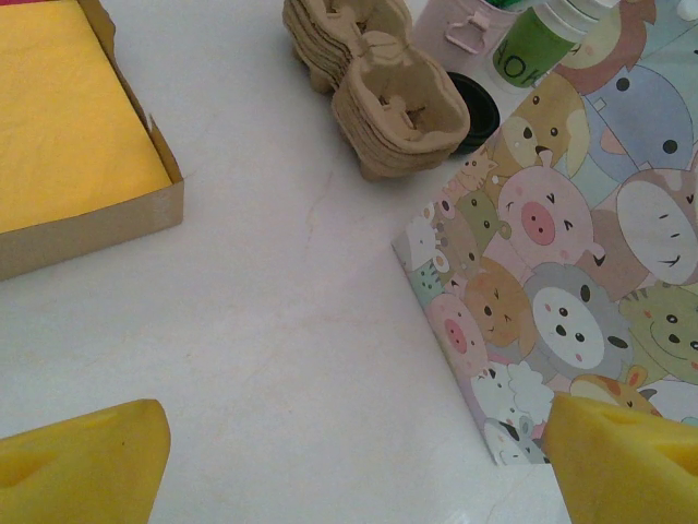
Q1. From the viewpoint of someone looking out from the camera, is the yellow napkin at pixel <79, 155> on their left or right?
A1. left

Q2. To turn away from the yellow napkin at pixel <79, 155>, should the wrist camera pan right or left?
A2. right

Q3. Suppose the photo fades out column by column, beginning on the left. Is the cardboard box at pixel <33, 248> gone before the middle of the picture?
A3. yes

